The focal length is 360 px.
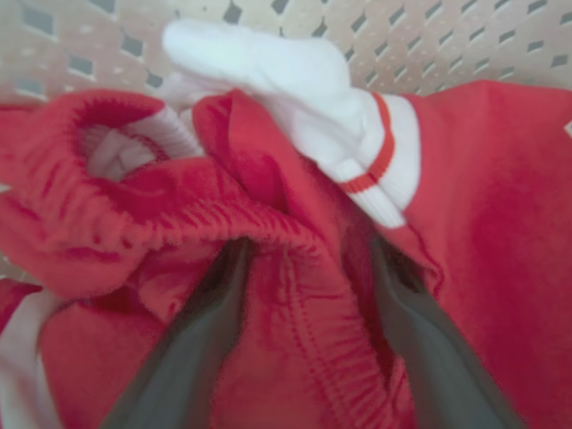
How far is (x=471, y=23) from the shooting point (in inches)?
4.27

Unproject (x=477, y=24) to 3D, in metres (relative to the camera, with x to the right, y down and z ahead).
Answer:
(0.064, -0.064, 0.110)

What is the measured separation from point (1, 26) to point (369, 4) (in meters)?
0.078

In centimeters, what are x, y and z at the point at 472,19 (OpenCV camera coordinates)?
(6.1, -6.4, 10.7)

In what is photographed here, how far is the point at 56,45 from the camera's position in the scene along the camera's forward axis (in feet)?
0.222

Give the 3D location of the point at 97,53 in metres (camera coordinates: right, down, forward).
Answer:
(-0.039, -0.033, 0.073)

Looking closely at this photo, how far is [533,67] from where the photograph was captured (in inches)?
4.85

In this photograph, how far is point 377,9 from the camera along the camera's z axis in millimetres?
91

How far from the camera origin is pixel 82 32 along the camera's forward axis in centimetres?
6.7

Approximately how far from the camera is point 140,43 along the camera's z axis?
0.246 ft

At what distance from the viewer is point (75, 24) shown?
6.5 cm

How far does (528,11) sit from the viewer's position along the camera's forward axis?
0.102 m

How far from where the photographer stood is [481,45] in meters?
0.120
